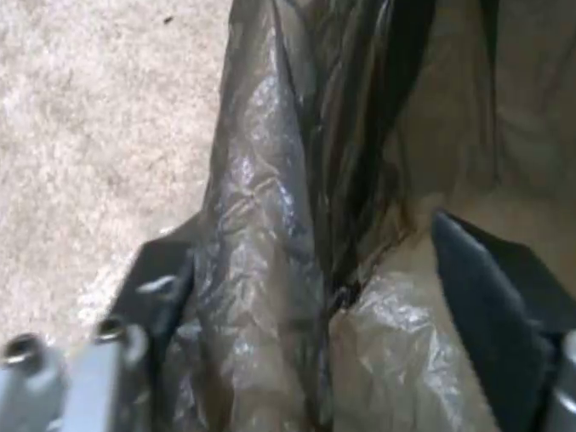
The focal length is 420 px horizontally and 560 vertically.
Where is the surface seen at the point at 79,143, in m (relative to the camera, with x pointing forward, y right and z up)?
(0.350, -0.178, 0.046)

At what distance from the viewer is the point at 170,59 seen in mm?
389

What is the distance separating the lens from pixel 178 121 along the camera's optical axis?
0.366m

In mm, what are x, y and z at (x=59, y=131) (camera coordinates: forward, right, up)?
(353, -196, 54)

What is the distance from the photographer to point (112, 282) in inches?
12.22

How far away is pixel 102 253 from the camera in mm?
317

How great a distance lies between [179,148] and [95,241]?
89mm

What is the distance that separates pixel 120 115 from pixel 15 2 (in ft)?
0.505

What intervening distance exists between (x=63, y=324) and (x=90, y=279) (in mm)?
31

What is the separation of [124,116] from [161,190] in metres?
0.067

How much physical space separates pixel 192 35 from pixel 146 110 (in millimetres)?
77

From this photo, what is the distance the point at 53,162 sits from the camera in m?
0.342

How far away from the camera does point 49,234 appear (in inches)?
12.56

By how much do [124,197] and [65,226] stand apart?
4.8cm

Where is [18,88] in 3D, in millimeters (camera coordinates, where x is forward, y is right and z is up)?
(366, -241, 85)

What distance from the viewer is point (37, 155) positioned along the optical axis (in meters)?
0.343

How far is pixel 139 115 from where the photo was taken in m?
0.365

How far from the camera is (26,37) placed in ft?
1.269
